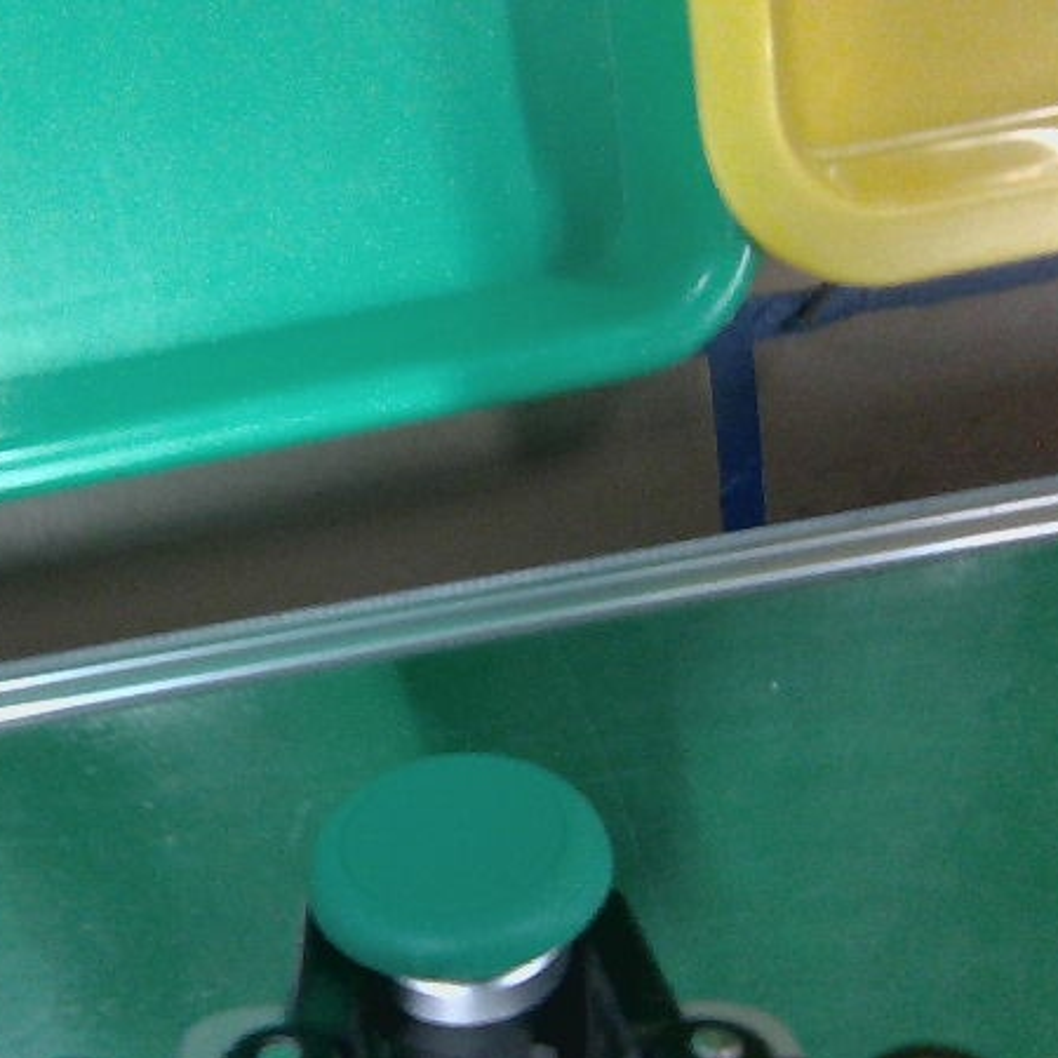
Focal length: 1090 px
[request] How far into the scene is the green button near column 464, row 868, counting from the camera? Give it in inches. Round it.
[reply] About 5 inches.
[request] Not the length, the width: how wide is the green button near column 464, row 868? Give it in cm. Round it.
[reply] About 4 centimeters.
